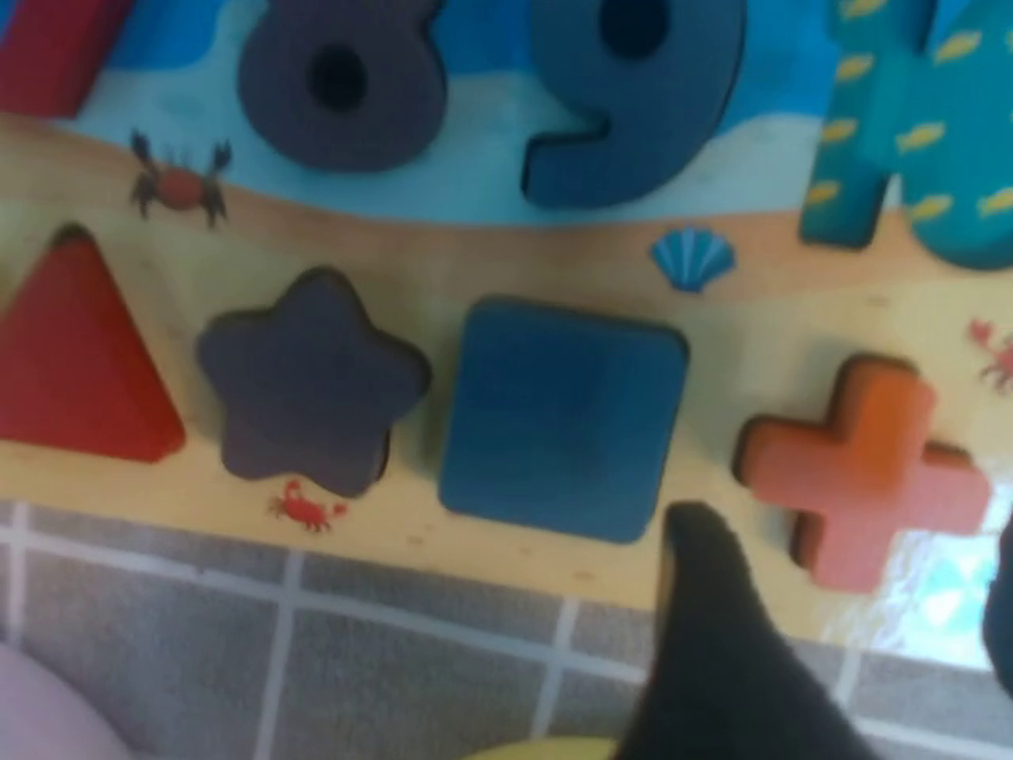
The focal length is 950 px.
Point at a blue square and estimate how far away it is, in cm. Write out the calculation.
Pixel: (567, 396)
Opposite edges: (454, 401), (670, 440)
Span in the image = sqrt((670 - 454)^2 + (440 - 401)^2) = 219 px
Real span: about 3.3 cm
Depth = focal length * real span / span in the image = 950 * 3.3 / 219 = 14.3 cm
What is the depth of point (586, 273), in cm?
14.2
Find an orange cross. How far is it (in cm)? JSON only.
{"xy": [866, 478], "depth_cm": 14.3}
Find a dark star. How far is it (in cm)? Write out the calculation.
Pixel: (314, 387)
Opposite edges: (227, 316), (383, 468)
Span in the image = sqrt((383 - 227)^2 + (468 - 316)^2) = 218 px
Real span: about 3.3 cm
Depth = focal length * real span / span in the image = 950 * 3.3 / 218 = 14.4 cm
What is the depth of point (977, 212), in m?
0.137
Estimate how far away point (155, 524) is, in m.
0.160
